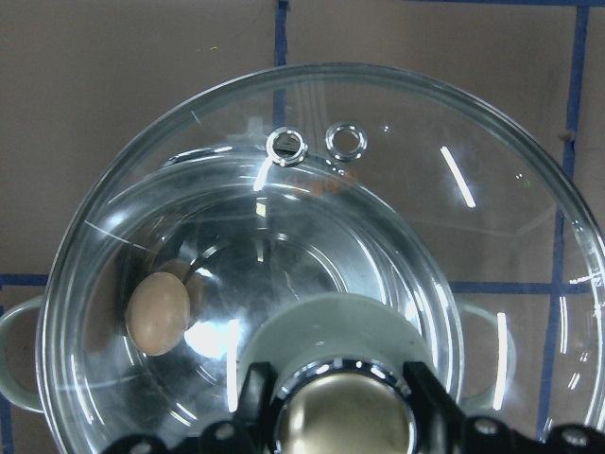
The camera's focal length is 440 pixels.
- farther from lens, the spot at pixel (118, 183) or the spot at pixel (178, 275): The spot at pixel (178, 275).
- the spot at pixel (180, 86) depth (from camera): 354 mm.
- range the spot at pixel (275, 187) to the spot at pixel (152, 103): 170 mm.
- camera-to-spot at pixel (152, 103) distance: 355 mm.
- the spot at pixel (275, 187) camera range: 249 mm.
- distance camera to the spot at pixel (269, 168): 236 mm.
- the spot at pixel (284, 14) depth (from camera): 350 mm.
